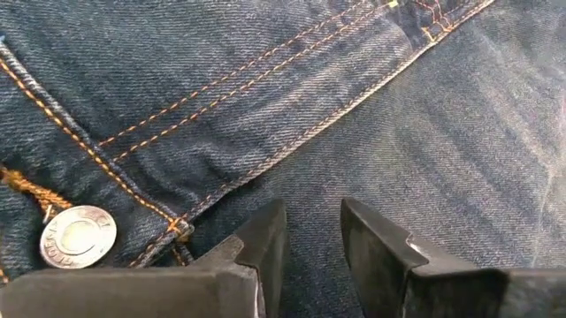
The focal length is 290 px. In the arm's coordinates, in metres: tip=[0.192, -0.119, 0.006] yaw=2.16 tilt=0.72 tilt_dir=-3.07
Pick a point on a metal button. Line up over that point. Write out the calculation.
Metal button: pixel (80, 232)
Where the gripper would land: (306, 212)
Gap right in the image ≈ -0.075 m
Gap up in the image ≈ -0.009 m
Image right, in the arm's axes = (cos(yaw), sin(yaw)) = (cos(2.16), sin(2.16)) = (-0.556, 0.831)
Image up, in the arm's axes = (-sin(yaw), cos(yaw)) = (-0.831, -0.556)
Move = gap right × image right + gap up × image up = -0.075 × (-0.556, 0.831) + (-0.009) × (-0.831, -0.556) = (0.049, -0.057) m
Target = tip + move = (0.192, -0.119) + (0.049, -0.057) = (0.241, -0.176) m
Length of the move = √(0.049² + (-0.057)²) = 0.075 m
Lined up before moving (within 0.02 m)? 0.075 ≥ 0.02, so no
